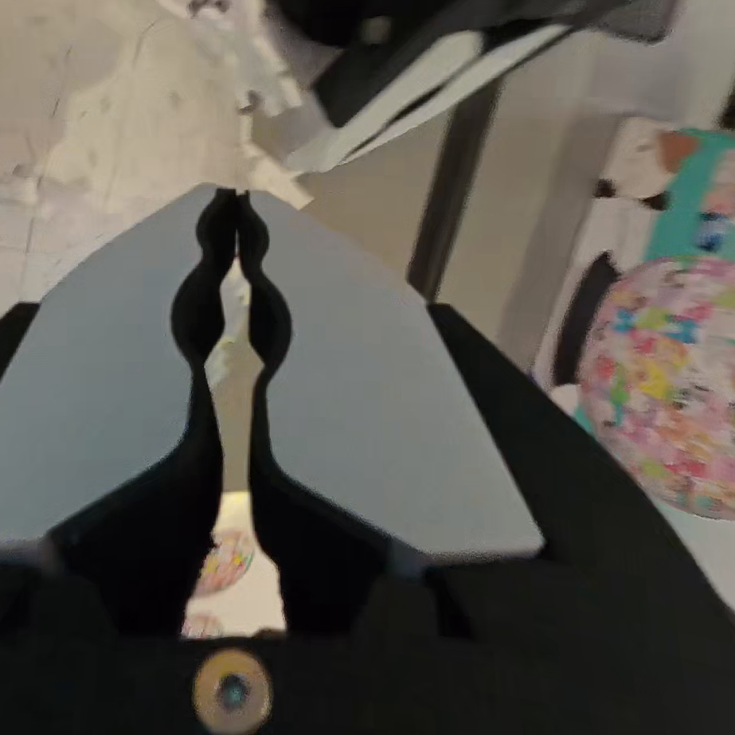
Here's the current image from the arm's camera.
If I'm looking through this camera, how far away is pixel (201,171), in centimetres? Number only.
18.3

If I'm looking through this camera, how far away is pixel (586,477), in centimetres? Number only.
8.0

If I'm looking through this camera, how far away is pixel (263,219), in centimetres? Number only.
10.9

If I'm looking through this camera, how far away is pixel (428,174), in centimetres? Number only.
30.3

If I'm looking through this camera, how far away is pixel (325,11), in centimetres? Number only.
14.4

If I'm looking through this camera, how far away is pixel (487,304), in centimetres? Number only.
37.0

